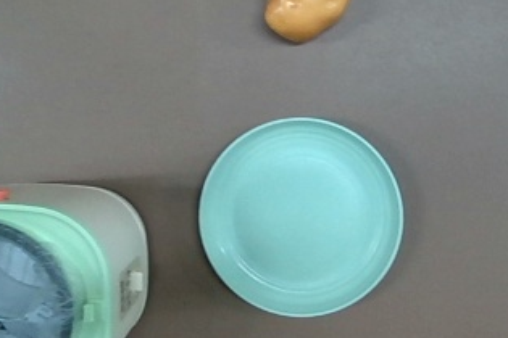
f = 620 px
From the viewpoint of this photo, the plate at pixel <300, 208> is 62.6 cm away.
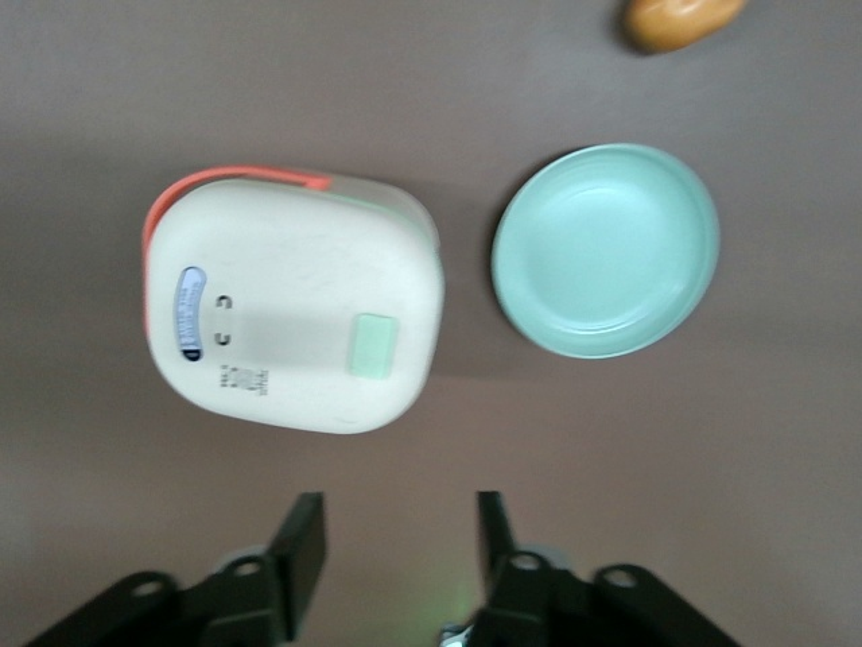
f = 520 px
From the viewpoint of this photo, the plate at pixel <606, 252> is 48.8 cm away.
